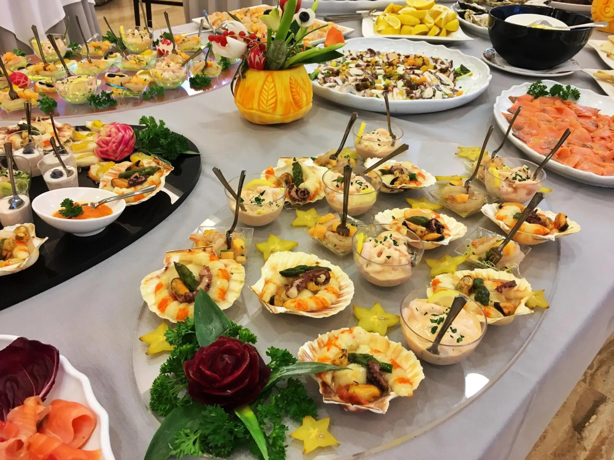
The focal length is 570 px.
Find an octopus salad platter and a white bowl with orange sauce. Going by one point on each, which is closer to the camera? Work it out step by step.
Octopus salad platter: at (406, 89), depth: about 110.3 cm
White bowl with orange sauce: at (77, 197), depth: about 78.4 cm
Depths: 78.4 < 110.3
Answer: white bowl with orange sauce
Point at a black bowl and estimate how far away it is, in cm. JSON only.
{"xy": [535, 38], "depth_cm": 117.8}
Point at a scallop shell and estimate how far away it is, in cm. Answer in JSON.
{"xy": [373, 345], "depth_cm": 63.3}
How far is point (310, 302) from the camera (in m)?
0.667
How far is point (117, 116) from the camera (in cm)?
105.9
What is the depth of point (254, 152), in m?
0.980
